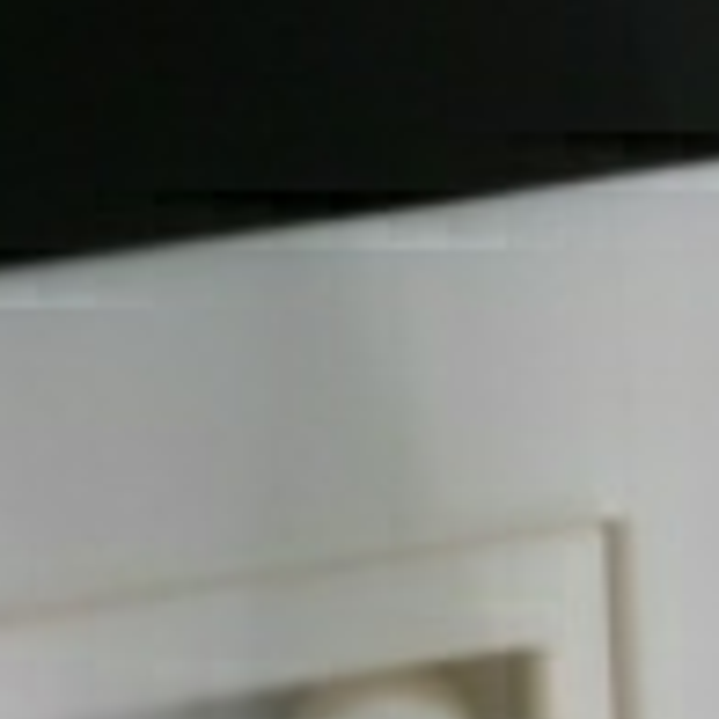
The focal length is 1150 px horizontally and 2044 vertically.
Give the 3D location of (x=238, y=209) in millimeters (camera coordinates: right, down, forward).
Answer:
(-16, -11, 152)

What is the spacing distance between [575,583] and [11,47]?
8.3 cm

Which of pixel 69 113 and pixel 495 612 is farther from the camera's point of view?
pixel 69 113

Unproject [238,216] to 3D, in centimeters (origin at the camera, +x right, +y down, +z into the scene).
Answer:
(-1.6, -1.1, 15.2)

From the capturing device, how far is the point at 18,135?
0.152m

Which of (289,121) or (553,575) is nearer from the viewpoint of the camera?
(553,575)

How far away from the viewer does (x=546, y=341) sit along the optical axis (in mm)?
125

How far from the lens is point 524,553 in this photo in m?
0.125

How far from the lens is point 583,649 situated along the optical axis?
12.5 centimetres

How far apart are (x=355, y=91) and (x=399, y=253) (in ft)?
0.101

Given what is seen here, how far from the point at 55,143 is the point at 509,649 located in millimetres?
71

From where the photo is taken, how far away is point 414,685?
0.433 ft

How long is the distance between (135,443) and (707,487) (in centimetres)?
6.2

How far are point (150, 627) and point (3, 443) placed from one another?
0.020 meters

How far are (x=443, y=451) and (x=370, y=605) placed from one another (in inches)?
0.49

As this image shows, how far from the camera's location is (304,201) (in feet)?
0.500

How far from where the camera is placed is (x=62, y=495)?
0.125 metres

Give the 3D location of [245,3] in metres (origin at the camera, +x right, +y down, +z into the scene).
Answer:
(-0.015, -0.026, 0.153)

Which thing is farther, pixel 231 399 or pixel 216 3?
pixel 216 3

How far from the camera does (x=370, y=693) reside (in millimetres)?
131

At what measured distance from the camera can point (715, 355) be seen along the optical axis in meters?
0.125
